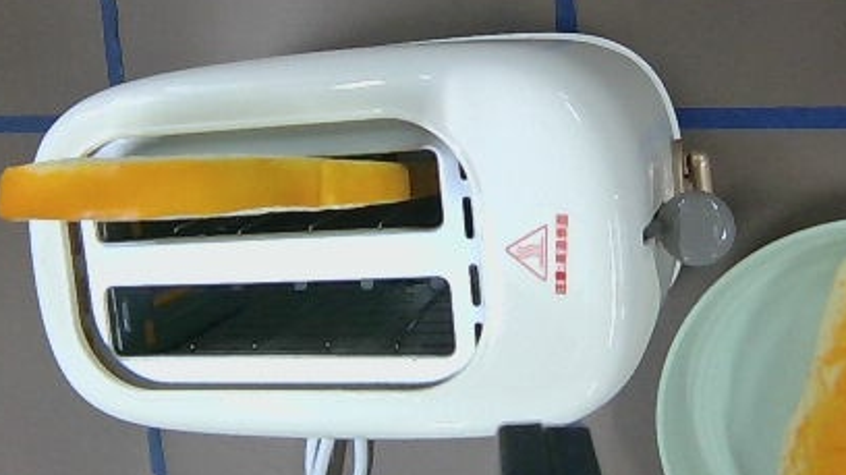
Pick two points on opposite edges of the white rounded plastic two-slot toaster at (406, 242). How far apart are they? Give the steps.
Real size: about 24.5 cm
Endpoints: (36, 280), (727, 211)
Size in the image = sqrt((727 - 36)^2 + (280 - 211)^2) = 694 px
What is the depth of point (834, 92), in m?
0.423
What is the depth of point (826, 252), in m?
0.426
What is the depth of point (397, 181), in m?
0.314
